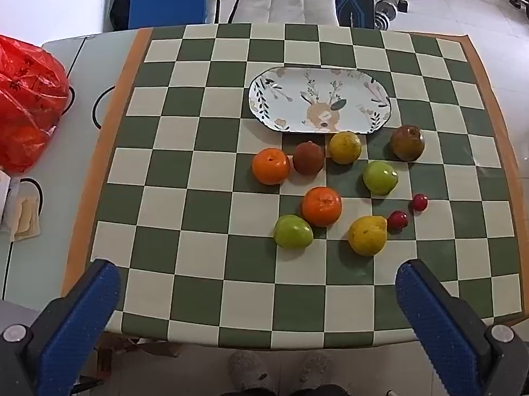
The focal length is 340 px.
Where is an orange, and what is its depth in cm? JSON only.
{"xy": [322, 202], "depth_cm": 50.1}
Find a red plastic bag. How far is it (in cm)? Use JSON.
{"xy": [11, 86], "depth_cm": 50.1}
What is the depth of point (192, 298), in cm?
48.5
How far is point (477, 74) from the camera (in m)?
0.684
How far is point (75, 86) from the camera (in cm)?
69.3
